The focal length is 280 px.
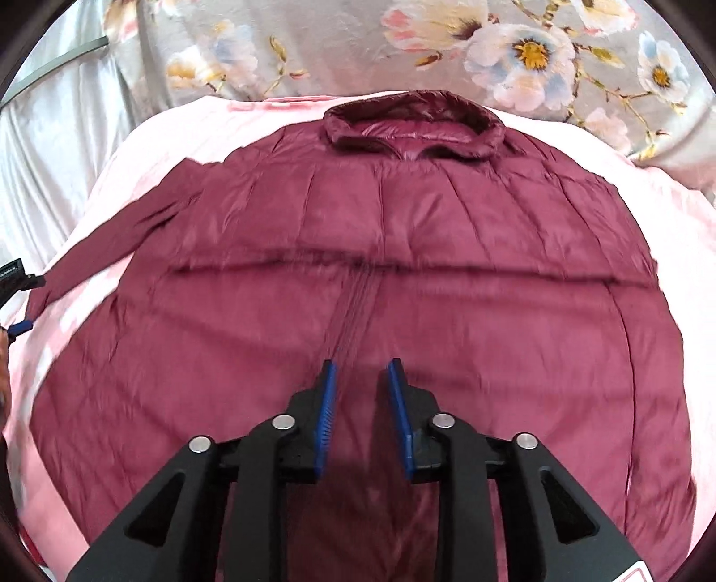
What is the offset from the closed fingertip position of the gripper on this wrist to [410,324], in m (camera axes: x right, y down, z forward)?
(0.025, -0.024, 0.013)

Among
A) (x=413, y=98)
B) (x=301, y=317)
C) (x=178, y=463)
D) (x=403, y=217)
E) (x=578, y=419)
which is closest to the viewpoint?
(x=178, y=463)

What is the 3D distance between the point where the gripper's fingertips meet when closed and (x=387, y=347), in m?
0.02

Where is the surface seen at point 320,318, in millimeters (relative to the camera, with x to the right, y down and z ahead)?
(-21, 10, 149)

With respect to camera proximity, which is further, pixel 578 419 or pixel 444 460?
pixel 578 419

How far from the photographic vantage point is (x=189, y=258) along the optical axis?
0.635 ft

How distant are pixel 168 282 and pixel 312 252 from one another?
0.12 metres

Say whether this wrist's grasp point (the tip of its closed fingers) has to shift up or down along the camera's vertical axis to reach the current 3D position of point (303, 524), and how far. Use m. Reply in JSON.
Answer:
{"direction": "down", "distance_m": 0.058}

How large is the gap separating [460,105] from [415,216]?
0.758 feet

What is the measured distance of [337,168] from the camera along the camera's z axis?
24.6 cm

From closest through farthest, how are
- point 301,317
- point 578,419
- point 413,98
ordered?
point 578,419, point 301,317, point 413,98

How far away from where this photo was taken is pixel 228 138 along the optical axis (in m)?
0.41

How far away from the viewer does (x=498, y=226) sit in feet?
0.59

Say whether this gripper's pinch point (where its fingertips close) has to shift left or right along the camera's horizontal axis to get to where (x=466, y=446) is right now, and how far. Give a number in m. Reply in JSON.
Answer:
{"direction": "right", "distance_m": 0.028}

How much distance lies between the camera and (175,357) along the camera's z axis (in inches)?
5.43

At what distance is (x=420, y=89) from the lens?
0.40 meters

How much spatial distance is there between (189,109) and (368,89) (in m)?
0.41

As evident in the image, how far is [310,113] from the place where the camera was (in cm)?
42.3

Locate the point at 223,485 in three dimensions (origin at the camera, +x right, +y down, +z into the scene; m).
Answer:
(-0.040, 0.054, 0.060)

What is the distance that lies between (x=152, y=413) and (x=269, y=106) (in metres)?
0.61

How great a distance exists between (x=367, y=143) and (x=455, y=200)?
15.1 centimetres

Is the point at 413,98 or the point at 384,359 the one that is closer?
the point at 384,359

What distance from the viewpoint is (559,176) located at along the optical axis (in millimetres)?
206

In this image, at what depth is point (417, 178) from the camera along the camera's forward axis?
22.7 centimetres

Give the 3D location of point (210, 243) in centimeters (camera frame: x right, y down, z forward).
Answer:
(-12.2, -4.6, 20.1)

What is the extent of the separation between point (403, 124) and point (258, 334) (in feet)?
1.09

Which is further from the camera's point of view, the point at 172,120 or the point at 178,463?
the point at 172,120
